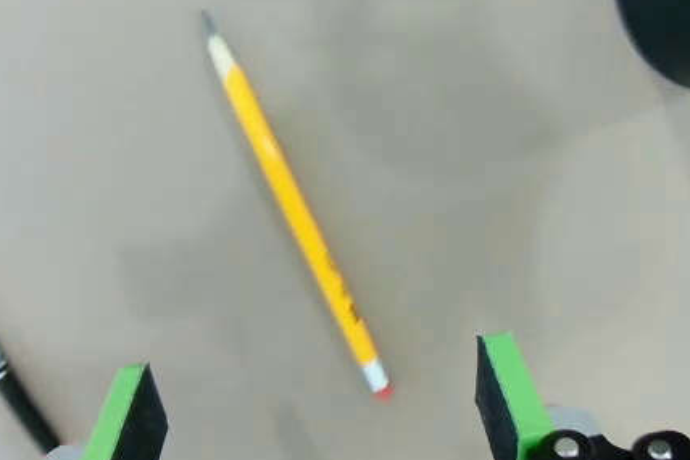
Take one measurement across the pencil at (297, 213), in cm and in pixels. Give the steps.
True size: about 16.4 cm
Edge pixels: (201, 14), (386, 397)
Size in pixels = sqrt((386 - 201)^2 + (397 - 14)^2) = 425 px
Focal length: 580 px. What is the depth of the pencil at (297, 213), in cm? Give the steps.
Depth = focal length * true size / size in pixels = 580 * 16.4 / 425 = 22.4 cm
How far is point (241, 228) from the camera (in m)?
0.215
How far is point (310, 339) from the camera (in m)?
0.225
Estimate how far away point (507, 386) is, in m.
0.115
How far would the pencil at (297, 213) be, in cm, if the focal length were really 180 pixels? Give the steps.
Depth = focal length * true size / size in pixels = 180 * 16.4 / 425 = 6.9 cm
